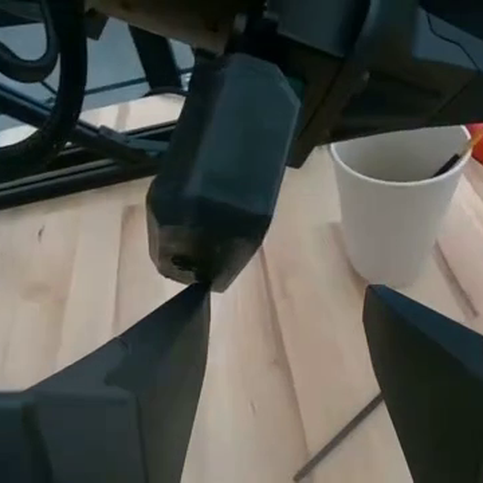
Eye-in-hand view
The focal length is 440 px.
Suppose the white cup at column 395, row 196 gets flicked horizontally so it leaves the picture as soon as possible. Does it go right or left?
Answer: right
For the white cup at column 395, row 196 to be kept by the crop, which half of the frame should be trimmed off, left or right?
Answer: left
